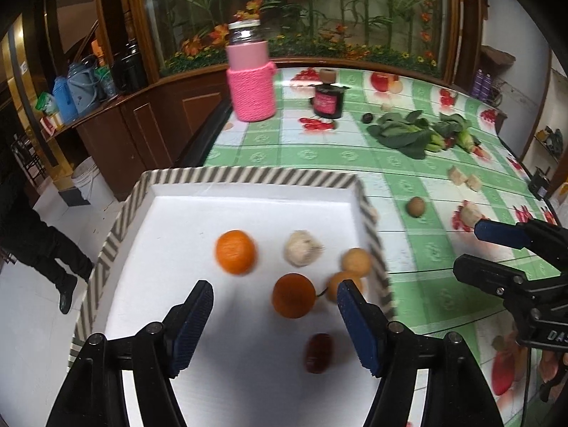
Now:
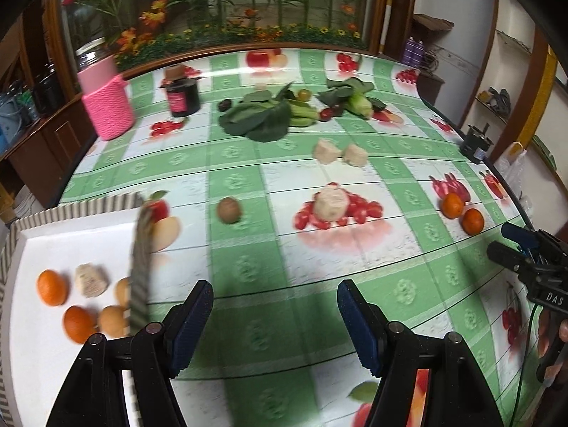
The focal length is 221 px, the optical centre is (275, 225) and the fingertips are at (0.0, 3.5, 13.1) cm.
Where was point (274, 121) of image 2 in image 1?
[418, 143]
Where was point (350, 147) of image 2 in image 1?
[473, 175]
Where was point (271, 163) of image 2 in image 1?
[425, 177]
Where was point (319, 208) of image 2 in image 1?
[467, 217]
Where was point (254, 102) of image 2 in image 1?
[401, 123]
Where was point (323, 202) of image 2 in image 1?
[471, 212]
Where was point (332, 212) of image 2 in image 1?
[474, 221]
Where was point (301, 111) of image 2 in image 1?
[435, 139]
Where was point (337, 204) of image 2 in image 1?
[478, 215]
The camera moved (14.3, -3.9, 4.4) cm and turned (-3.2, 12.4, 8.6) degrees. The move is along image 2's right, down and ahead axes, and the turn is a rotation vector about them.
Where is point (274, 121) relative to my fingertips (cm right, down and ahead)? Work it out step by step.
Same point in image 1: (418, 143)
Lens distortion: too large to triangulate
Depth by eye ≈ 26.4 cm
Right of the camera ≈ 0.0 cm
Down from the camera ≈ -13.5 cm
From the fingertips = (right, down, depth) - fingertips = (0.0, -13.5, 26.4) - (0.0, 3.5, 13.1) = (0.0, -17.0, 13.3) cm
Between the fingers? no
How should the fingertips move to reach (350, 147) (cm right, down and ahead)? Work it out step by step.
Same point in image 1: (473, 175)
Lens distortion: too large to triangulate
Depth by eye ≈ 23.5 cm
Right of the camera ≈ 8.7 cm
Down from the camera ≈ -9.1 cm
From the fingertips = (right, down, depth) - fingertips = (8.7, -9.1, 23.5) - (0.0, 3.5, 13.1) = (8.7, -12.6, 10.4) cm
Between the fingers? no
